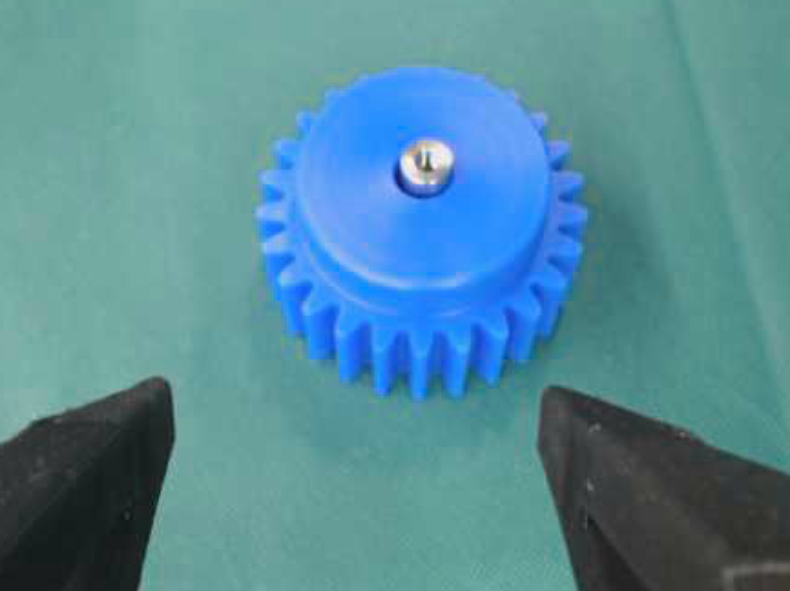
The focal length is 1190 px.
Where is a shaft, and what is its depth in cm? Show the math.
Position in the image: (424, 165)
Opposite edges: (398, 167), (453, 167)
Apparent size = 453 - 398 = 55 px
Actual size ≈ 1.2 cm
Distance = focal length × actual size / apparent size = 1190 × 1.2 / 55 = 26.0 cm
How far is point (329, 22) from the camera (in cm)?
34.0
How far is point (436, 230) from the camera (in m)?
0.27
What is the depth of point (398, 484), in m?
0.29
